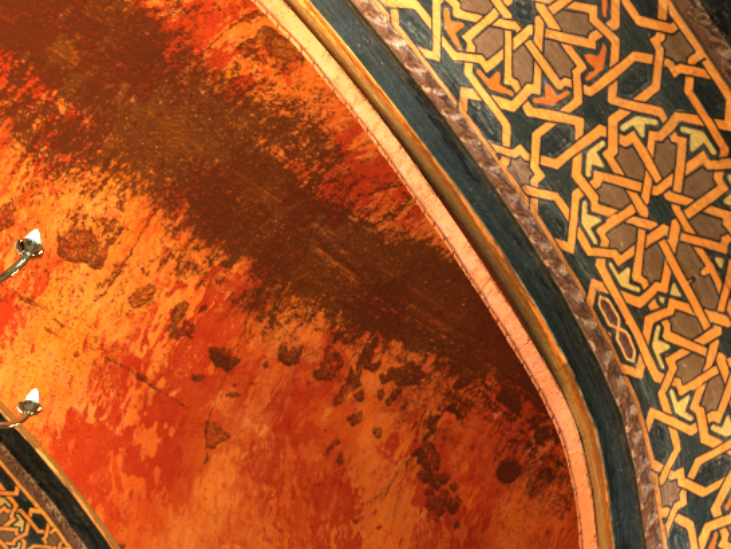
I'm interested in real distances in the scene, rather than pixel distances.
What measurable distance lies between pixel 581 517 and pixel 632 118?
1.17 meters

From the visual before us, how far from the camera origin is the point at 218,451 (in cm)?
529

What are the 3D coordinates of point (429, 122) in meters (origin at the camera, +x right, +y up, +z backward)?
(0.19, 0.46, -3.54)

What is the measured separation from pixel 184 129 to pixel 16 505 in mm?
1687

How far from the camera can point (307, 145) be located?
208 inches

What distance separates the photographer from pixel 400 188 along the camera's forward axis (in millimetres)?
5413

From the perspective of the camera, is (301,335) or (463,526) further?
(463,526)

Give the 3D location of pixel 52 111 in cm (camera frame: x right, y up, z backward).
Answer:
(-125, 65, -503)

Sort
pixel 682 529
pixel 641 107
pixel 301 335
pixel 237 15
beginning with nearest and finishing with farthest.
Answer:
1. pixel 682 529
2. pixel 641 107
3. pixel 237 15
4. pixel 301 335

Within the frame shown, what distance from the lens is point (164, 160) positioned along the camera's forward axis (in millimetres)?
5221

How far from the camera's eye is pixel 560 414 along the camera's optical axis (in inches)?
136

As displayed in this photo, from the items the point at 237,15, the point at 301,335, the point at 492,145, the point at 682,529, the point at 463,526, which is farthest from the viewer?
the point at 463,526

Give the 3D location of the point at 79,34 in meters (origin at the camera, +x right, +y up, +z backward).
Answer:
(-1.12, 0.95, -4.93)

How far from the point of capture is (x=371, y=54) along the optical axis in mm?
3544

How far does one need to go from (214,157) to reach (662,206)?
100 inches

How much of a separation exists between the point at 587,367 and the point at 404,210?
2.24 m

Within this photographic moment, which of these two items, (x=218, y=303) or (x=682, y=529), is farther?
(x=218, y=303)

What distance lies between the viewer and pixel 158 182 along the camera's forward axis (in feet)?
17.2

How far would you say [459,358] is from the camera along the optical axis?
5994mm

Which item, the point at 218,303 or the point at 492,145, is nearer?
the point at 492,145

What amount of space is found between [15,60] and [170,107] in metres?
0.60

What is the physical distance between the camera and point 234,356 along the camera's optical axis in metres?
5.47

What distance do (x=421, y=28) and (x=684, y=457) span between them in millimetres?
1482
